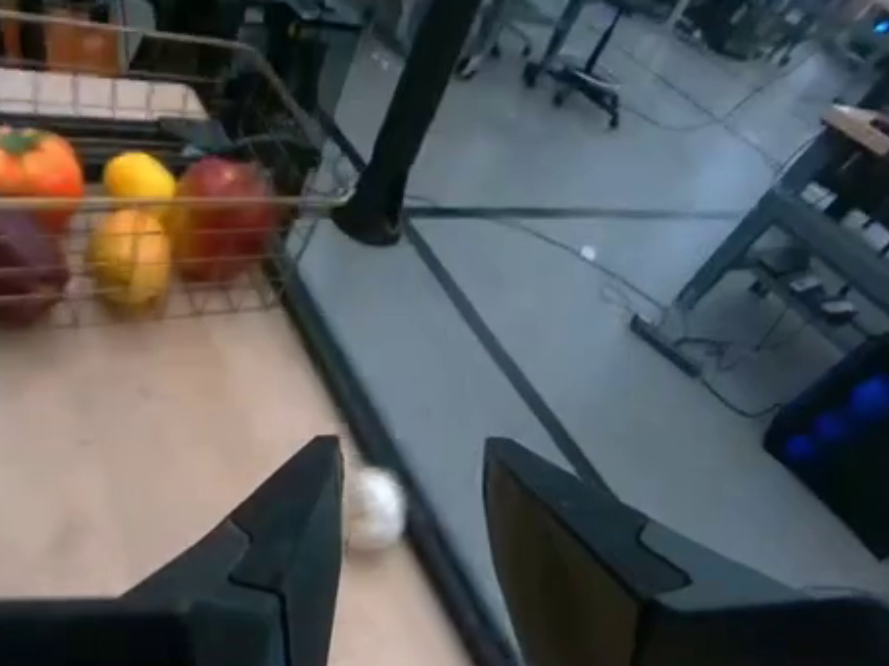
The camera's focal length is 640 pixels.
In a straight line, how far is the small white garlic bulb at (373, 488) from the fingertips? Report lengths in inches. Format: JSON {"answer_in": 10.2}
